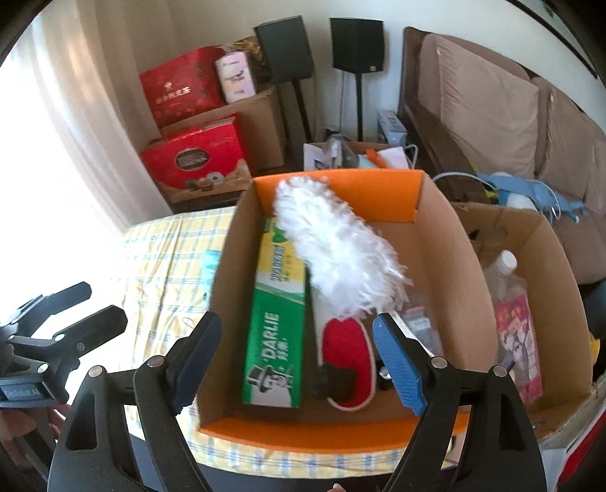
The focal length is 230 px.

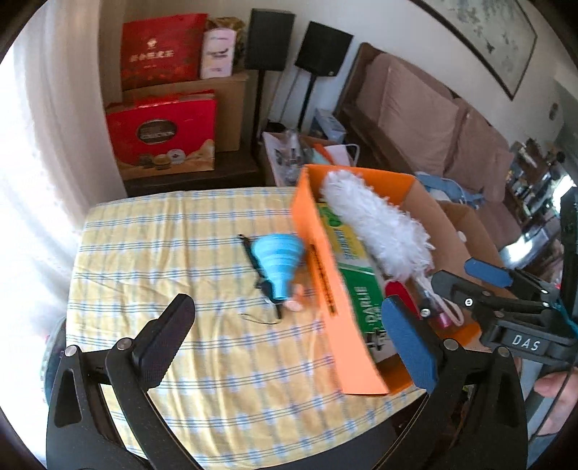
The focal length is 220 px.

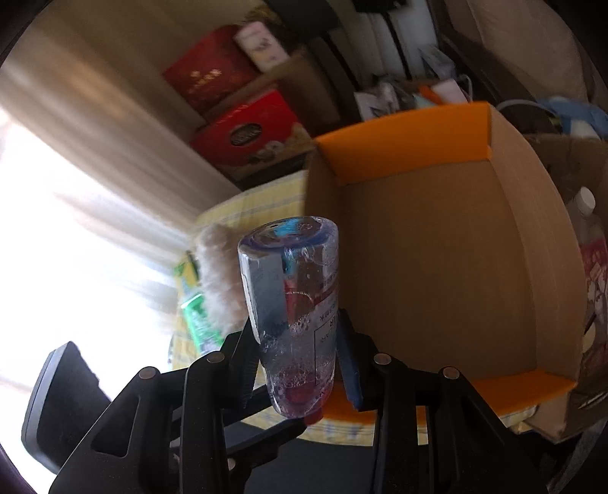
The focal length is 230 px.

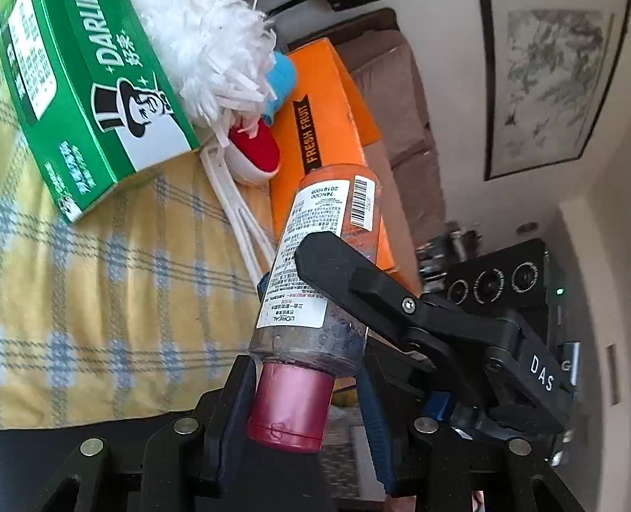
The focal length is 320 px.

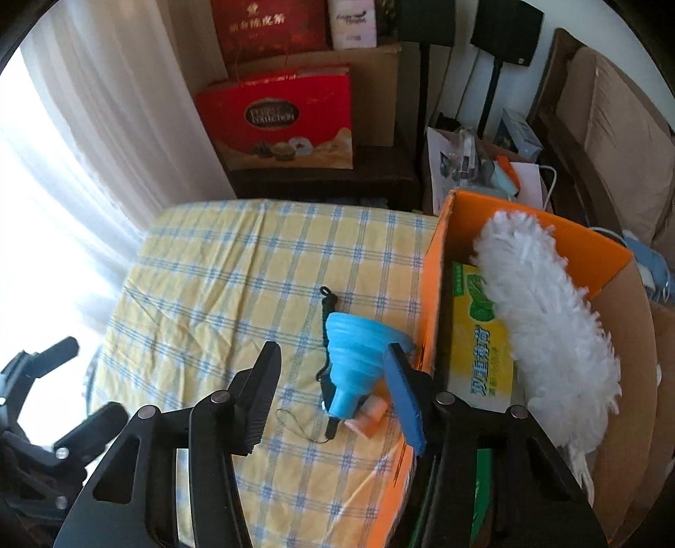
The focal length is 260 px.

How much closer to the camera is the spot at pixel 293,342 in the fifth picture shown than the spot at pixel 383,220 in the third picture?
0.071 m
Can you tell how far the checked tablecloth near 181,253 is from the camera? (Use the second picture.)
0.281 m
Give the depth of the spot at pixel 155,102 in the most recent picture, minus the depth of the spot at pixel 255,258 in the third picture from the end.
0.196 m
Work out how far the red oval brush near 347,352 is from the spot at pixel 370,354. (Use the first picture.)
0.025 m
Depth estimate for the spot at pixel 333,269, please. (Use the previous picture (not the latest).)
0.111 m
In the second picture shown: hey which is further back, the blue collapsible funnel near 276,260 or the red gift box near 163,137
the red gift box
